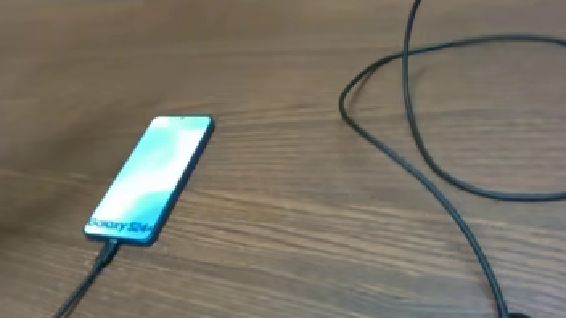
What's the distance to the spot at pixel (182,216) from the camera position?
Approximately 0.455 meters.

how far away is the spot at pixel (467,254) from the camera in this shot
Approximately 0.368 meters.

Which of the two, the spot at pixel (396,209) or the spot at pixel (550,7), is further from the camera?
The spot at pixel (550,7).

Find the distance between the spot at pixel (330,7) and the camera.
Approximately 0.650 meters.

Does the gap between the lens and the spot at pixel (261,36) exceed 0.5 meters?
Yes.

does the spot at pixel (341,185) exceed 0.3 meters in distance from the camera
Yes.

